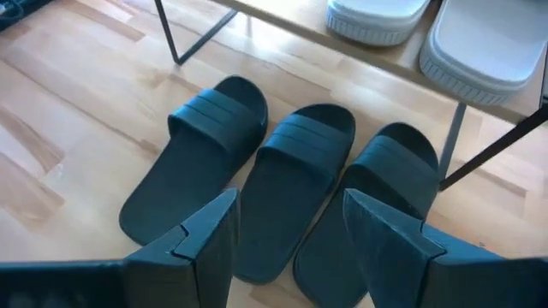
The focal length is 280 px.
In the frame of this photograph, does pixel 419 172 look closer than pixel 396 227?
No

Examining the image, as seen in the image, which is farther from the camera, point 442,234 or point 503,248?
point 503,248

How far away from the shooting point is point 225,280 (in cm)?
8.3

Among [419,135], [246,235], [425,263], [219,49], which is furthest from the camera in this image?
[219,49]

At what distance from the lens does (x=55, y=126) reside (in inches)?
14.66

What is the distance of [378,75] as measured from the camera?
0.428 meters

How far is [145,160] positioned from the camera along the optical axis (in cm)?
35.0

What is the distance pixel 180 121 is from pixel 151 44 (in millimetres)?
222

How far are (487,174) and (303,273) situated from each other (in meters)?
0.275

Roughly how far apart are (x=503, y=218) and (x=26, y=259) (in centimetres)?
53.3

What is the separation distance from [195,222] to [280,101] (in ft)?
1.118

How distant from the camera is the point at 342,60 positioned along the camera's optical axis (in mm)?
442

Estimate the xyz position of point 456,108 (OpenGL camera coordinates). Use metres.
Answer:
(0.268, 0.066, -0.402)

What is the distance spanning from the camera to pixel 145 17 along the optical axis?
0.483 meters

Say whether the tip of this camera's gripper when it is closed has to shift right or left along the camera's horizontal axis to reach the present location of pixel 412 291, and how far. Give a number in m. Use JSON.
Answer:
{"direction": "right", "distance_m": 0.023}

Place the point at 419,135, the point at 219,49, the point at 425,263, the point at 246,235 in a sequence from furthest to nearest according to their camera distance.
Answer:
the point at 219,49 > the point at 419,135 > the point at 246,235 > the point at 425,263

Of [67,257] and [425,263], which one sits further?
[67,257]

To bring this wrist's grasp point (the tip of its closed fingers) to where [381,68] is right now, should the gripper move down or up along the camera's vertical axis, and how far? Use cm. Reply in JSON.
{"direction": "up", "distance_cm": 9.4}

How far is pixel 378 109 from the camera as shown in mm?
397

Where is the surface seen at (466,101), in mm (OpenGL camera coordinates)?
(151, 41, -215)

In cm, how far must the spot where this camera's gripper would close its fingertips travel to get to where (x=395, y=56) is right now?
18.4

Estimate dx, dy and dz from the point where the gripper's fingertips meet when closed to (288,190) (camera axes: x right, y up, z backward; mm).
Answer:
(7, -21, -195)

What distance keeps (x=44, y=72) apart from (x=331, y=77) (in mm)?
437

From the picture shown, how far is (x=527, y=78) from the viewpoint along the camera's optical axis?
190 millimetres

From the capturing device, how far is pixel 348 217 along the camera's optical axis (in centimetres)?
10.1

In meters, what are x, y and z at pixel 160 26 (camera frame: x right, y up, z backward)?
(-0.191, 0.216, -0.471)

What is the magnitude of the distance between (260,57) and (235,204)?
390 millimetres
